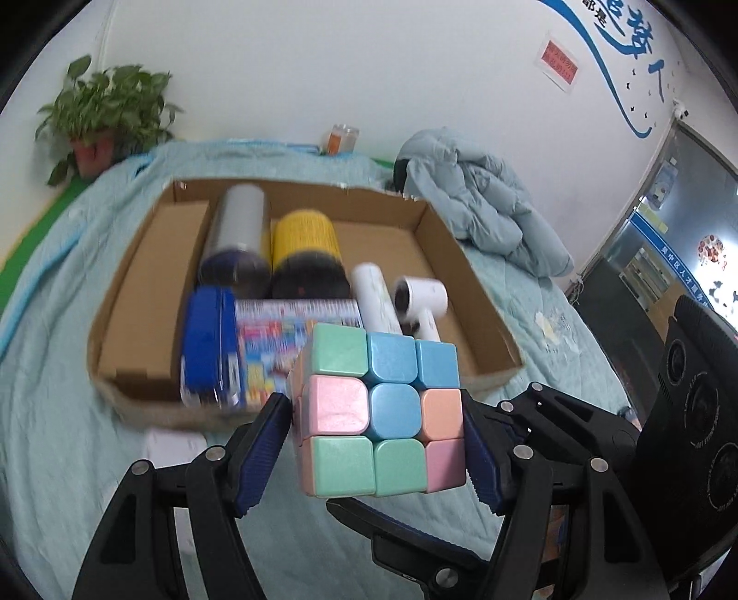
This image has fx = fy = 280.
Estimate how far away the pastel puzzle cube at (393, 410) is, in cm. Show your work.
Real size ≈ 2.0 cm
Edges: (393, 383), (393, 439)
Apparent size = 439 - 383 = 56 px
Distance = focal length × real size / apparent size = 280 × 2.0 / 56 = 10.0 cm
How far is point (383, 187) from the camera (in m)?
0.762
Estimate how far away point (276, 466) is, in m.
0.251
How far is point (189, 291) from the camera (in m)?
0.277
